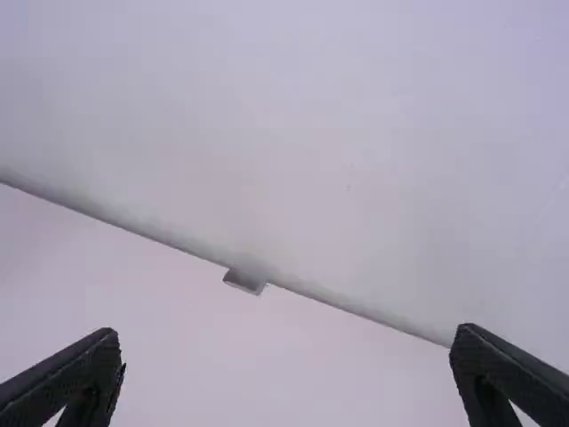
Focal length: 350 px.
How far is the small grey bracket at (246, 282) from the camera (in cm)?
57.8
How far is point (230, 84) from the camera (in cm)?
41.8
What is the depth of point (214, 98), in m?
0.437
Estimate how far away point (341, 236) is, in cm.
48.6
